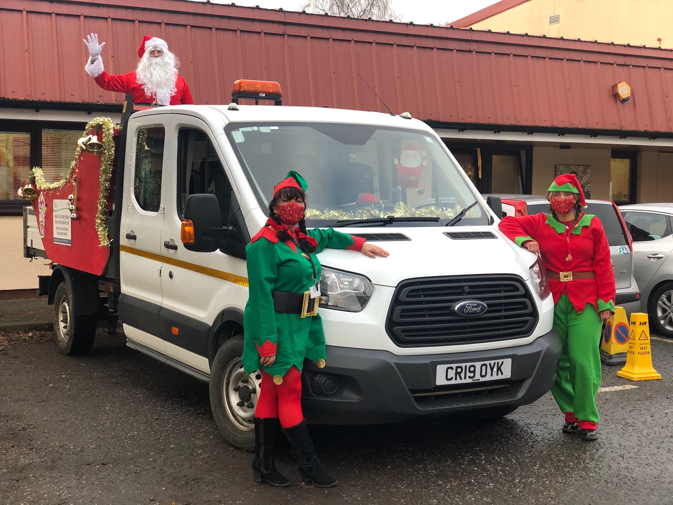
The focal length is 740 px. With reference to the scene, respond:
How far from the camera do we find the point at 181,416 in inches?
228

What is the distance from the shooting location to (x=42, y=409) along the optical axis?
6.00m

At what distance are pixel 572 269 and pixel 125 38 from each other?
8444mm

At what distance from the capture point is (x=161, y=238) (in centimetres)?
568

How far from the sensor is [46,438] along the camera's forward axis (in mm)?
5285

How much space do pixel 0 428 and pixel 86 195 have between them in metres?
2.33

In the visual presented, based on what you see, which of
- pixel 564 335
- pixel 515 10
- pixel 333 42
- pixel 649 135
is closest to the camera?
pixel 564 335

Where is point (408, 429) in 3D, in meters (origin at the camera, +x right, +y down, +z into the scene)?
(0.53, 1.30, 5.46)

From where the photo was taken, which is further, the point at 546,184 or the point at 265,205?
the point at 546,184

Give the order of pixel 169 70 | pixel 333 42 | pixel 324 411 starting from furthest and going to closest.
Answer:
pixel 333 42
pixel 169 70
pixel 324 411

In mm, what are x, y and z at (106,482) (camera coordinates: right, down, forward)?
(-1383, 1381, 4453)

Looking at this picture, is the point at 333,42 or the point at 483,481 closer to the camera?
the point at 483,481

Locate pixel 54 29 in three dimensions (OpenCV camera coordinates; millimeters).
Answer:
(-4124, -3256, 10812)

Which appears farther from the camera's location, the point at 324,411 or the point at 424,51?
the point at 424,51

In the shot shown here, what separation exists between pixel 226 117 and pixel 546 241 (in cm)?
243

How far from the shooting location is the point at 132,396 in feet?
21.1

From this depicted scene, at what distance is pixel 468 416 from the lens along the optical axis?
222 inches

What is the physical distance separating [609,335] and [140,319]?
186 inches

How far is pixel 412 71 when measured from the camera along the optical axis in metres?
13.1

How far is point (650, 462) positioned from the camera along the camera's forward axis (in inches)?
189

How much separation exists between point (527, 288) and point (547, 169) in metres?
12.3

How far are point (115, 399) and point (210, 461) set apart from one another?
1913 millimetres

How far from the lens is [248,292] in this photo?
4570mm
